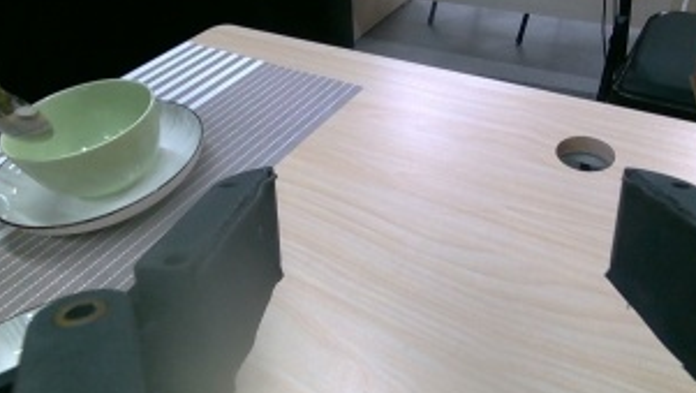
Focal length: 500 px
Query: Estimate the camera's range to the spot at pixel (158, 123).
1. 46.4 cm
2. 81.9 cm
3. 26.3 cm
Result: 1
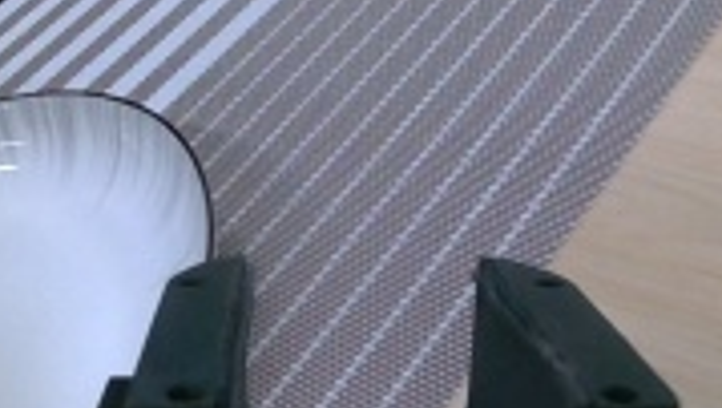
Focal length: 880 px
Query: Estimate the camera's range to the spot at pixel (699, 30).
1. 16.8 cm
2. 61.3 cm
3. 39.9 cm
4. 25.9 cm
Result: 4
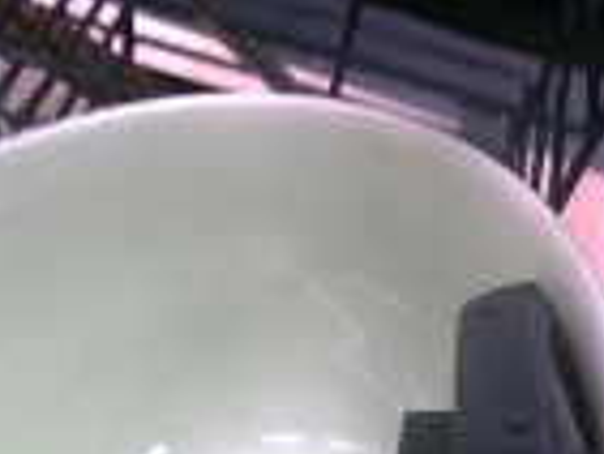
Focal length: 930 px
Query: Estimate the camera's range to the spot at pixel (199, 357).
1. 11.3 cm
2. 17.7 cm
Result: 2
